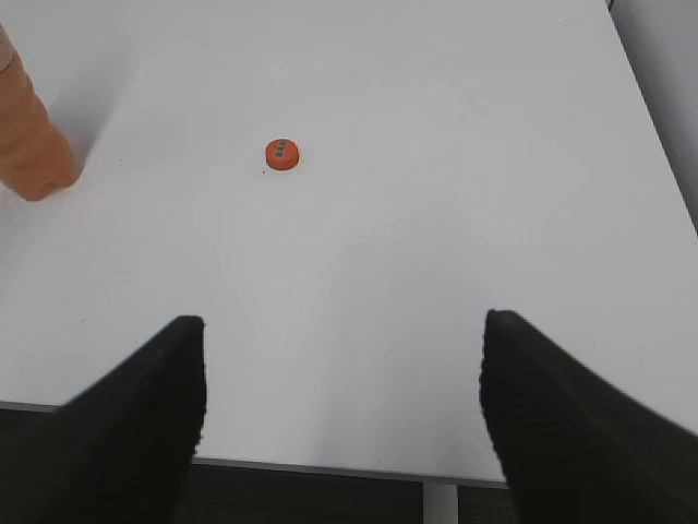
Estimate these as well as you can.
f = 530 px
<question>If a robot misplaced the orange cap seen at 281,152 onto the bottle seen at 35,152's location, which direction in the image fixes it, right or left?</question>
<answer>Right</answer>
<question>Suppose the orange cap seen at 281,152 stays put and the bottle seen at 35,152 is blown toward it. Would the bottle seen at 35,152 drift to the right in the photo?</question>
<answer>Yes</answer>
